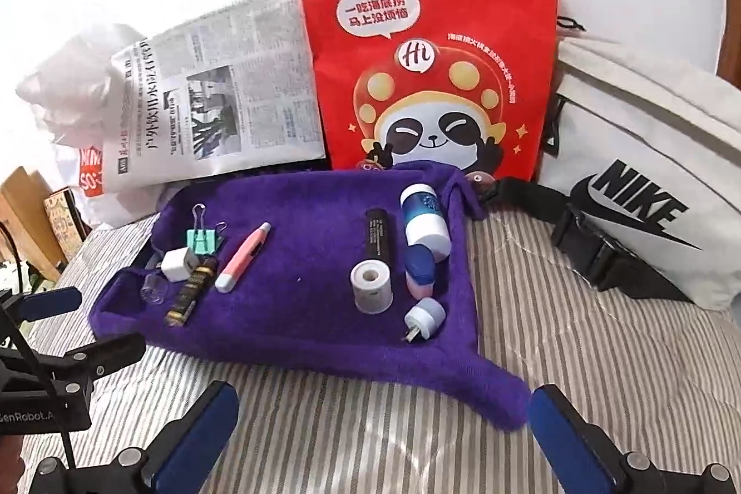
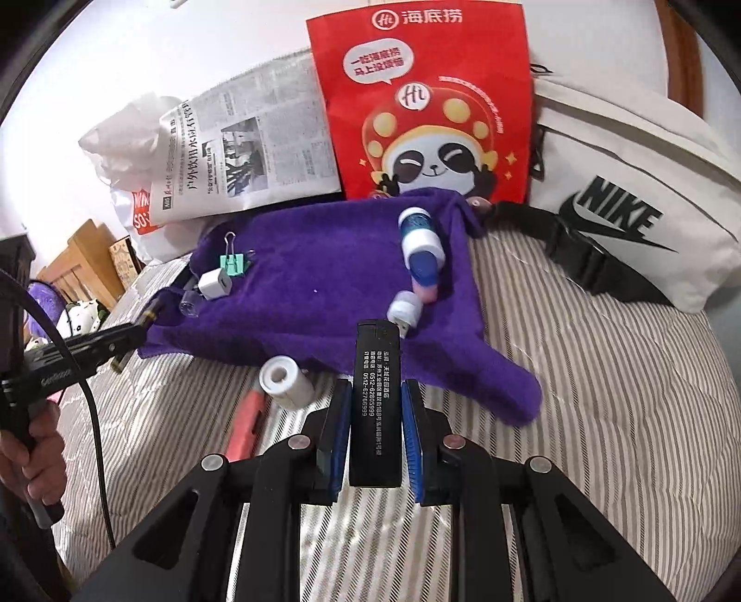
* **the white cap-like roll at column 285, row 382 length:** 4.1 centimeters
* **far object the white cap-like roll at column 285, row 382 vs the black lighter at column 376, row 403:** the white cap-like roll
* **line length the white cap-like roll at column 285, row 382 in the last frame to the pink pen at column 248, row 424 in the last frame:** 4.6 centimeters
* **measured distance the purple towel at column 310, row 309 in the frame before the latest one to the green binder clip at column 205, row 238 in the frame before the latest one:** 15.3 centimeters
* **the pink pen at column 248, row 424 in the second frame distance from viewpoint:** 17.5 centimeters
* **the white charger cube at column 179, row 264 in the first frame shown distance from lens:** 29.0 centimeters
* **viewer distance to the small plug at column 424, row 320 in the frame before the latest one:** 23.4 centimeters
